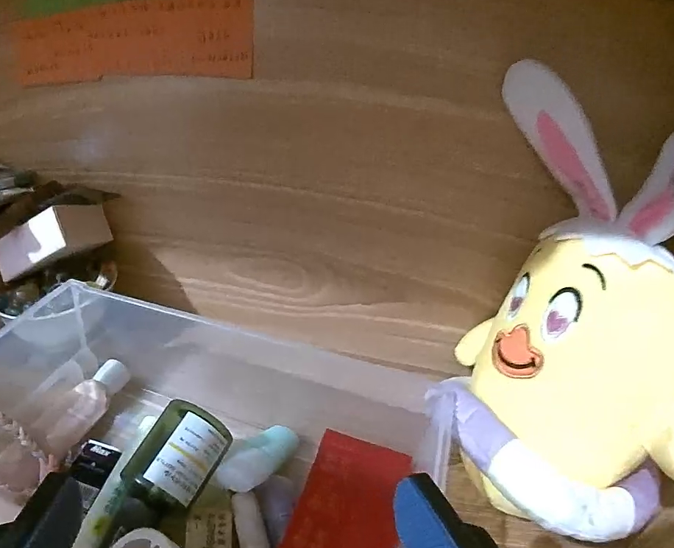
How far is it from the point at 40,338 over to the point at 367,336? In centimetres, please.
About 24.6 centimetres.
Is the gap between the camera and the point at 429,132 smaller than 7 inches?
Nope.
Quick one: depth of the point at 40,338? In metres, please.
About 0.246 metres.
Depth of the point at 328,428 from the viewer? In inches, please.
About 10.6 inches.
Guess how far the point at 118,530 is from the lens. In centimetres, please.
About 17.6 centimetres.
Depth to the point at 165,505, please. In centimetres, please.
About 18.8 centimetres.
